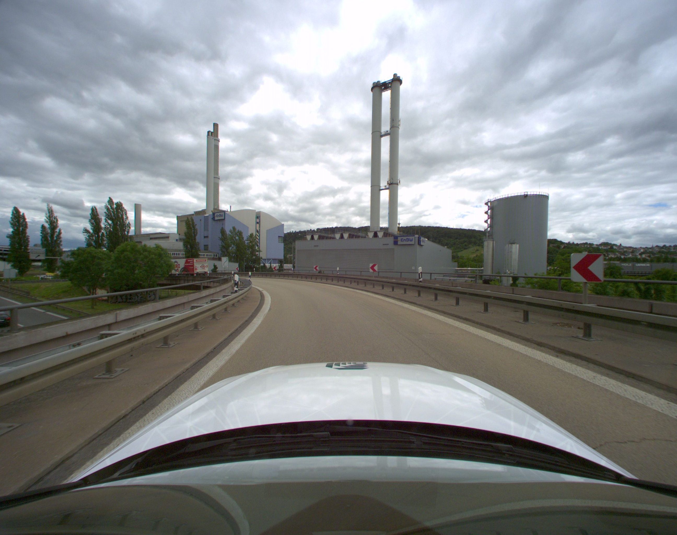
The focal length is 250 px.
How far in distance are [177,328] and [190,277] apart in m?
36.3

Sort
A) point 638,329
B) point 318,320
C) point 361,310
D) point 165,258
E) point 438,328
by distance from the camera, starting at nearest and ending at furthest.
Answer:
point 638,329
point 438,328
point 318,320
point 361,310
point 165,258

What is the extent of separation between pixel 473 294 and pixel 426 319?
5.58ft

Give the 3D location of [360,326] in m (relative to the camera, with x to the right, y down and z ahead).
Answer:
(0.44, 1.51, 6.36)

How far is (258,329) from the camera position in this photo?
21.3 feet

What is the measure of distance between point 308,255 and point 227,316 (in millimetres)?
66107

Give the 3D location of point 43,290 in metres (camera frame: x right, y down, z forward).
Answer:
(-61.01, 4.82, 51.52)

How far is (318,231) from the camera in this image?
242 ft

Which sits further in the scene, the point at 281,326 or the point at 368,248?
the point at 368,248

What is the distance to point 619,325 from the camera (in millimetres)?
3755

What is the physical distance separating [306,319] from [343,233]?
62.7 m

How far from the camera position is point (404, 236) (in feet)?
194

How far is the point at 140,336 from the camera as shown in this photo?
3.75m

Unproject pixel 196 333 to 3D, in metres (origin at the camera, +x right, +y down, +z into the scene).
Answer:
(-3.36, 1.53, 5.80)

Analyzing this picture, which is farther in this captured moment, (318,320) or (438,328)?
(318,320)

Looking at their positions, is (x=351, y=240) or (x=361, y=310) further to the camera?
(x=351, y=240)

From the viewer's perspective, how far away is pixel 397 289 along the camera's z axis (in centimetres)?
1409

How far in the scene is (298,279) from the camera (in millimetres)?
29776

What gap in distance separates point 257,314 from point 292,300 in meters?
3.53

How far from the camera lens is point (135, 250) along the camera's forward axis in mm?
33203

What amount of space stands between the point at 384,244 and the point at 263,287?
43962mm

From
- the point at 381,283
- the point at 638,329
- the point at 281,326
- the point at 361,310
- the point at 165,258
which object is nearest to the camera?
the point at 638,329

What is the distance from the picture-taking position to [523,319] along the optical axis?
5.91m
